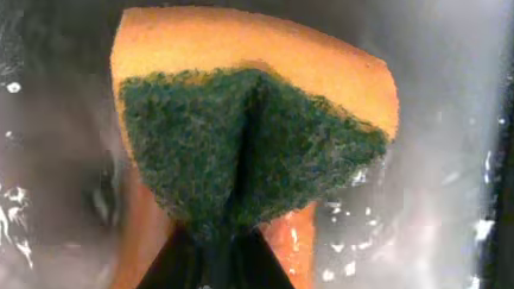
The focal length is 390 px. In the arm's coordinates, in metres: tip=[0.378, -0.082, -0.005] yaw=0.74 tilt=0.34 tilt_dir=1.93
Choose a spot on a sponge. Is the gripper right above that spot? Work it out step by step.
Sponge: pixel (248, 140)
Going straight down, the gripper lands at: (212, 234)
Error right in the image ~ 0.004 m
Error up in the image ~ 0.029 m
Image right, in the arm's axes = (cos(yaw), sin(yaw)) = (cos(0.74), sin(0.74)) = (0.738, 0.674)
Image up, in the arm's axes = (-sin(yaw), cos(yaw)) = (-0.674, 0.738)
Move = error right * image right + error up * image up = 0.004 * (0.738, 0.674) + 0.029 * (-0.674, 0.738) = (-0.017, 0.024) m
Goal = tip + move = (0.378, -0.082) + (-0.017, 0.024) = (0.361, -0.058) m
Distance to move = sqrt((-0.017)**2 + 0.024**2) = 0.029 m
Lined up (within 0.02 m)? 0.029 >= 0.02, so no
